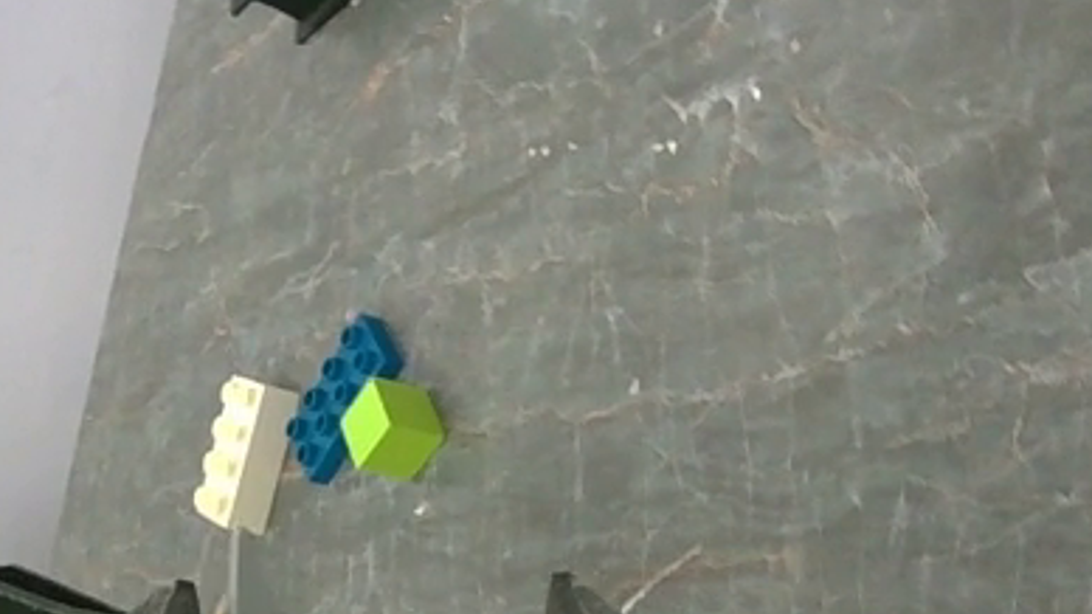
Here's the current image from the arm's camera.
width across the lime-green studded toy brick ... 3.5 cm.
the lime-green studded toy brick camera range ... 42.5 cm.
